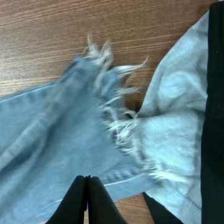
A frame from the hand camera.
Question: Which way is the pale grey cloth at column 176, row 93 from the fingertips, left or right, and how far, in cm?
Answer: Maybe 7.5 centimeters right.

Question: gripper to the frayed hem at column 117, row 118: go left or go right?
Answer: Right, judging by the image.

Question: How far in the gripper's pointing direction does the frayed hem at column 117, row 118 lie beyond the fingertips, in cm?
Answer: 10.0 centimeters or so.

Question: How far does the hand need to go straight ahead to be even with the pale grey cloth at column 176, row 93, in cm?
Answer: Approx. 8.9 centimeters.

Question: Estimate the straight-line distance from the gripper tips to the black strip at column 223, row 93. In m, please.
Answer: About 0.125 meters straight-line.

